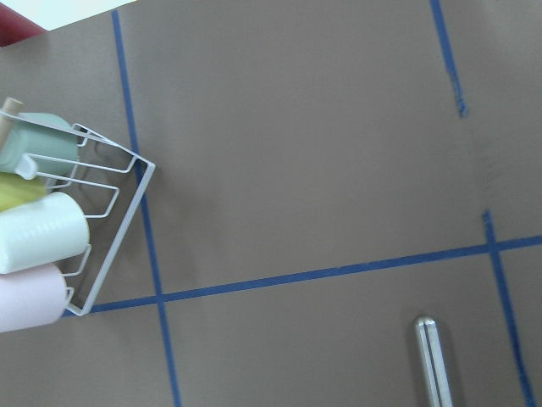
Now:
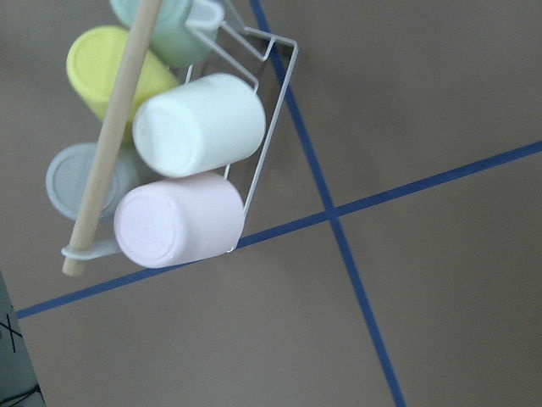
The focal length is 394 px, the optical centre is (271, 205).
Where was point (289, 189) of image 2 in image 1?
[133, 273]
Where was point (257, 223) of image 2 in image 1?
[106, 296]
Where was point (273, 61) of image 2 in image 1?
[137, 172]
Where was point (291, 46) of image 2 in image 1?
[150, 164]
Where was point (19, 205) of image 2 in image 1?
out of view
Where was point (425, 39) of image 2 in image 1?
[243, 177]
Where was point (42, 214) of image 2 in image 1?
out of view
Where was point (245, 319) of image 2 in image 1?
[87, 369]
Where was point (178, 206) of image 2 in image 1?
out of view
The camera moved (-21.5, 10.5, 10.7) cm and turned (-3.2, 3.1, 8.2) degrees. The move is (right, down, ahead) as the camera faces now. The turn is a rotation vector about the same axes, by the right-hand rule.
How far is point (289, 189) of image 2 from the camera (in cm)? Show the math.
In image 1: (133, 273)
Lens distortion: small
Corrected for the turn = (133, 273) rotated by (3.2, -3.1, -8.2) degrees = (120, 272)
Disparity in x = 120 - 289 = -169 px
Pixels from centre = 120 - 271 = -151 px
Depth = (focal length * move right - pixels from centre * move ahead) / disparity = (394 * (-21.5) - (-151) * 10.7) / (-169) = (-8471 - (-1615.7)) / (-169) = -6855.3 / (-169) = 40.6 cm
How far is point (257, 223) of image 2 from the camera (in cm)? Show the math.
In image 1: (106, 296)
Lens distortion: small
Corrected for the turn = (106, 296) rotated by (3.2, -3.1, -8.2) degrees = (96, 299)
Disparity in x = 96 - 257 = -161 px
Pixels from centre = 96 - 271 = -175 px
Depth = (focal length * move right - pixels from centre * move ahead) / disparity = (394 * (-21.5) - (-175) * 10.7) / (-161) = (-8471 - (-1872.5)) / (-161) = -6598.5 / (-161) = 41.0 cm
